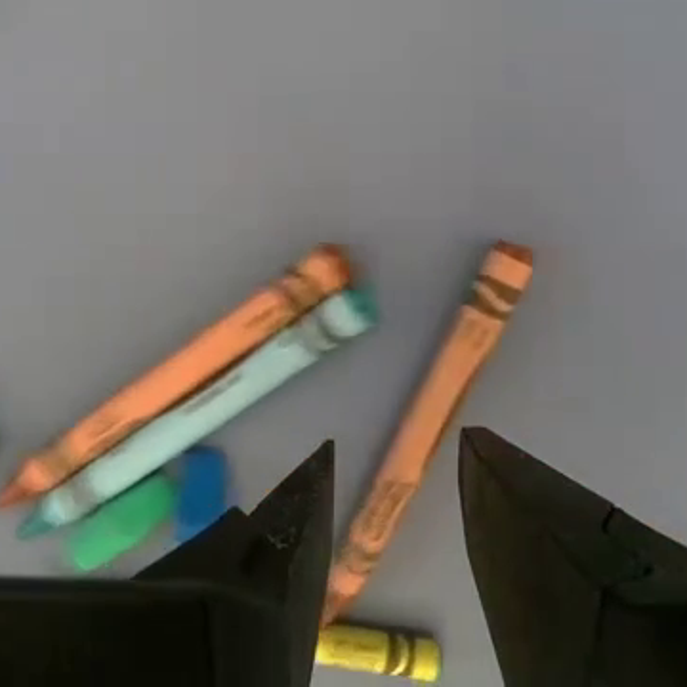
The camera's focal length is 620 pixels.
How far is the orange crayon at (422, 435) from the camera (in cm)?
12.9
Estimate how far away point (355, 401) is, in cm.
12.8
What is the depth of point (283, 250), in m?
0.12
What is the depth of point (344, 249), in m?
0.12
